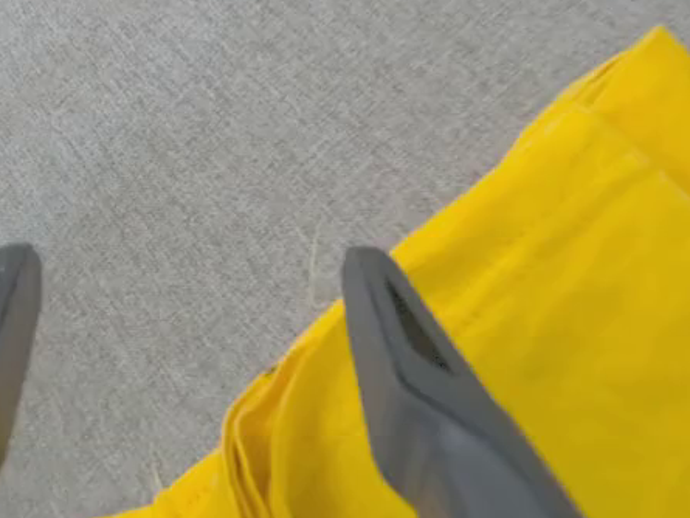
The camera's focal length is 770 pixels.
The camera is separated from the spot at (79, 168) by 21.6cm.
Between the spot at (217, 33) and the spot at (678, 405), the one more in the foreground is the spot at (678, 405).
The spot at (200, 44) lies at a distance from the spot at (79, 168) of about 5.2cm.
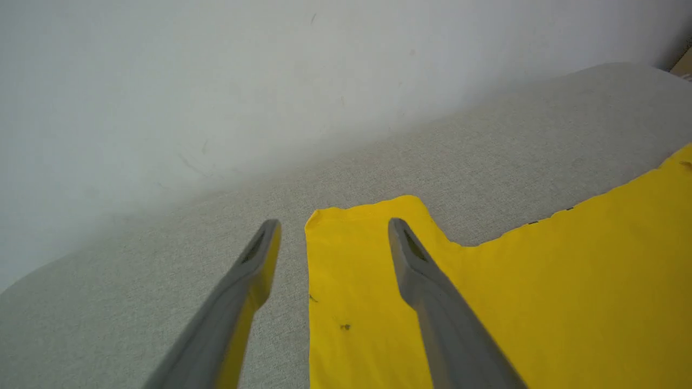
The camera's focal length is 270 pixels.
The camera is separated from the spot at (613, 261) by 21.5cm.
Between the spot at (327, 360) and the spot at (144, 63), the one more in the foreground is the spot at (327, 360).
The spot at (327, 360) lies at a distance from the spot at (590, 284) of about 21.7cm.
